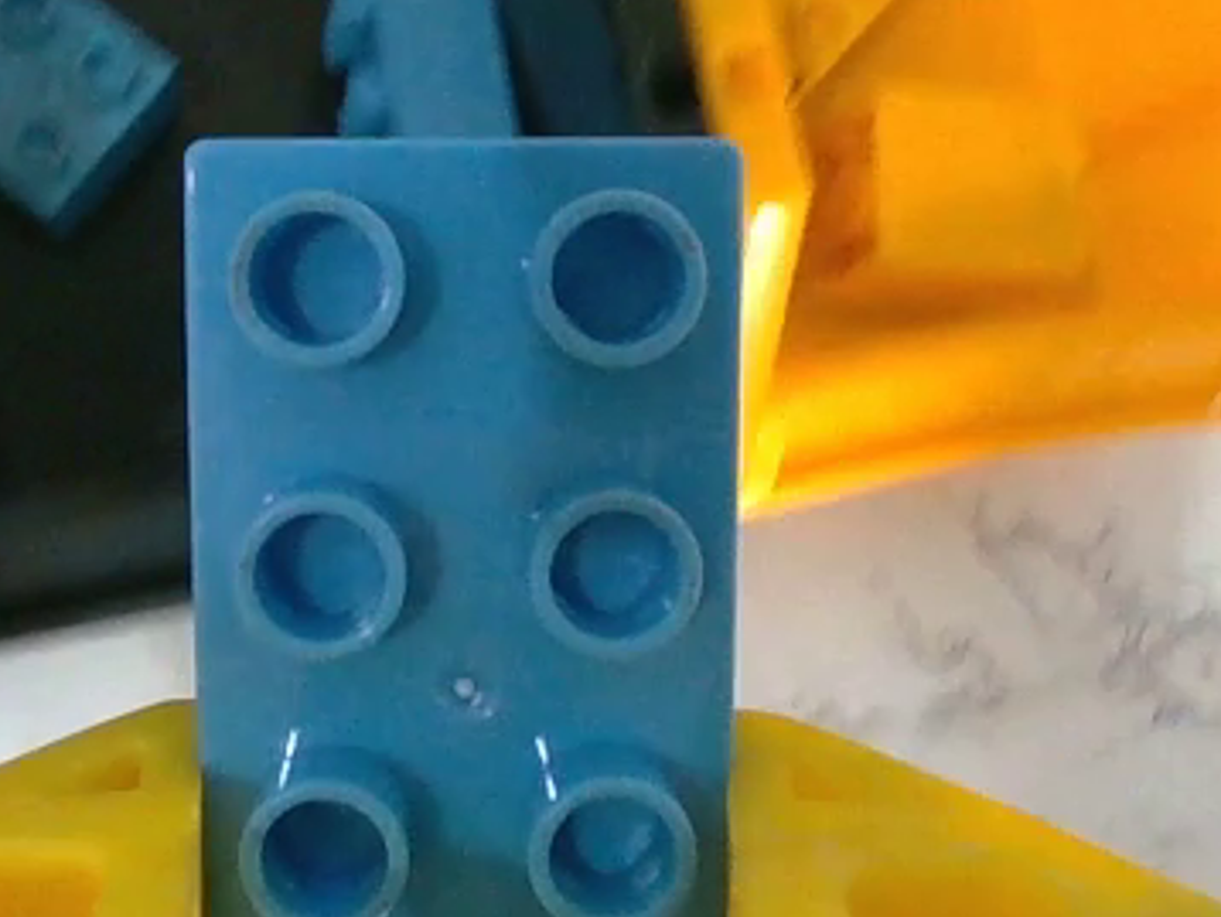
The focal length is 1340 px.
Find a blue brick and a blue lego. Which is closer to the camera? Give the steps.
Blue brick: pixel (468, 342), depth: about 7.5 cm
Blue lego: pixel (42, 86), depth: about 21.2 cm
Depths: 7.5 < 21.2
Closer: blue brick
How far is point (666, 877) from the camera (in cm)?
6.9
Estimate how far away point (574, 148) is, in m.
0.074
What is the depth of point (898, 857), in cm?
7.0
